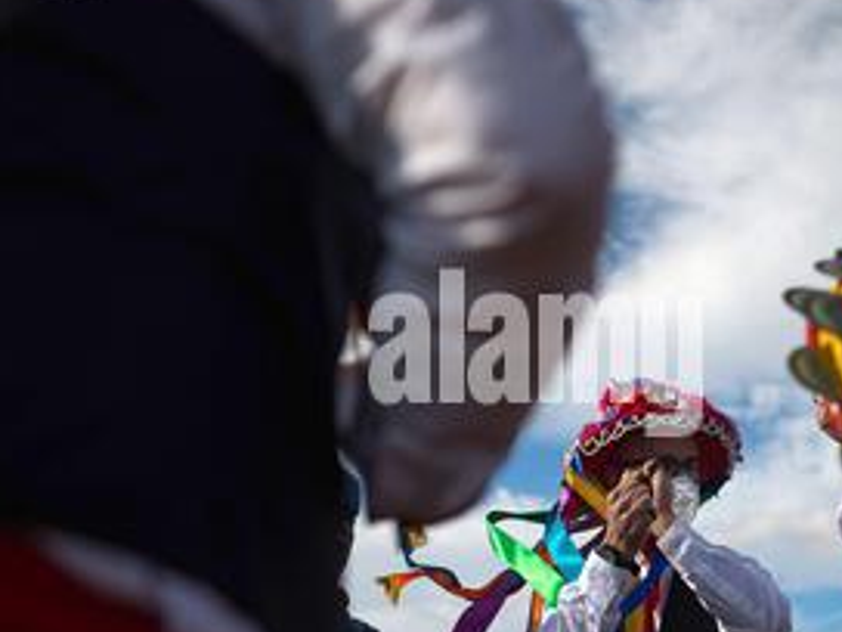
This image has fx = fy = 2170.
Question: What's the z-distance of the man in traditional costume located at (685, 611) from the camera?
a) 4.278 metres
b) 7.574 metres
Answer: a) 4.278 metres

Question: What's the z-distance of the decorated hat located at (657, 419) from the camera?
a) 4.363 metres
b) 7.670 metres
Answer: a) 4.363 metres

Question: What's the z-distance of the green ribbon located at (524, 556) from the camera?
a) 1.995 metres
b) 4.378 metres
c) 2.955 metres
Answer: b) 4.378 metres

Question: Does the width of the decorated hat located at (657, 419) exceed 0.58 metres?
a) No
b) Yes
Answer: a) No

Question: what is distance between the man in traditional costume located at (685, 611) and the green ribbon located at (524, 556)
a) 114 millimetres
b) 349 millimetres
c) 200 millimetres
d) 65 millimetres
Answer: b) 349 millimetres

